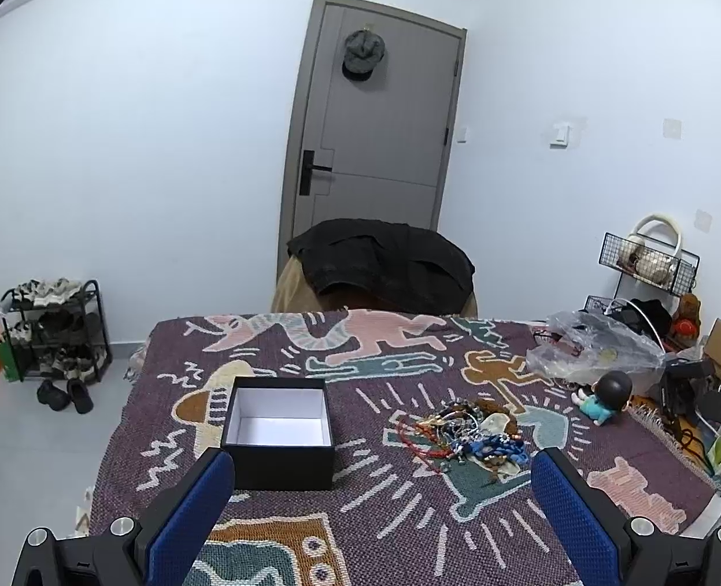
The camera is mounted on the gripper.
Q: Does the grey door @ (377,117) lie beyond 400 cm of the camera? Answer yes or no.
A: no
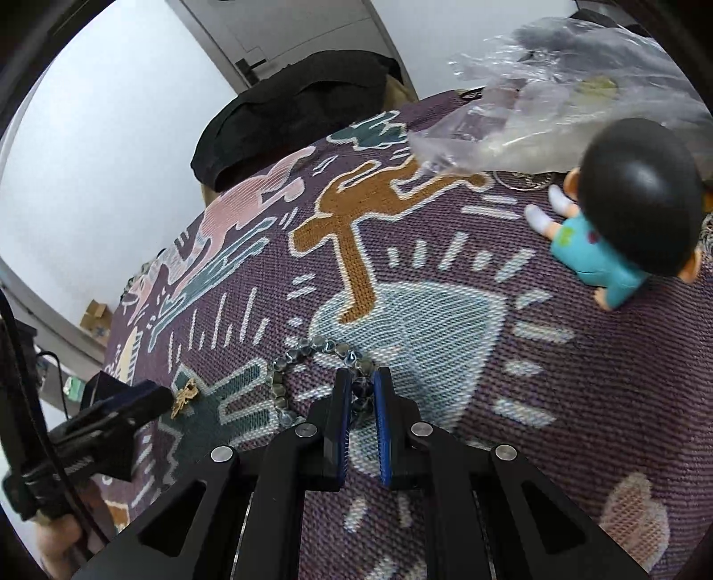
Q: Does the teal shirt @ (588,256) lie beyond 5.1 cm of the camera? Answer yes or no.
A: yes
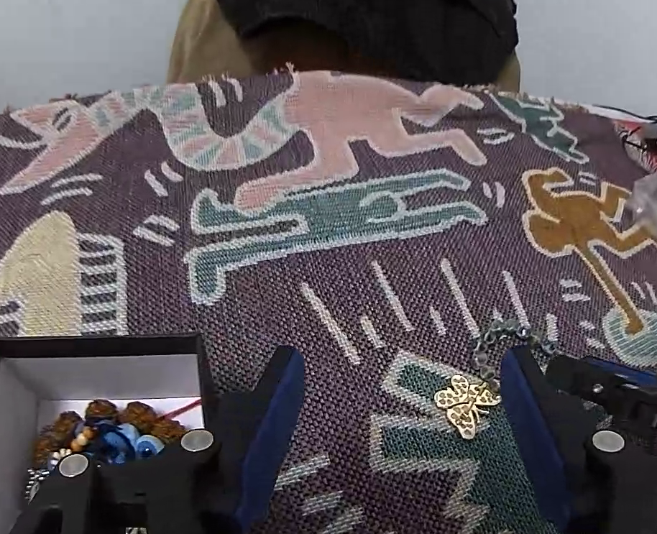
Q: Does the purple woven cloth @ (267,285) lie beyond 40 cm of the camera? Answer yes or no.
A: no
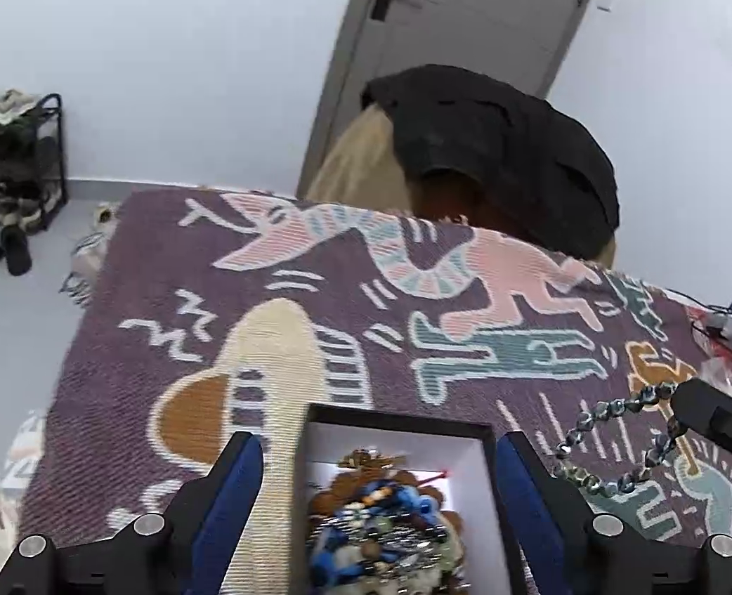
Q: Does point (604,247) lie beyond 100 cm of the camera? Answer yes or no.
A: no
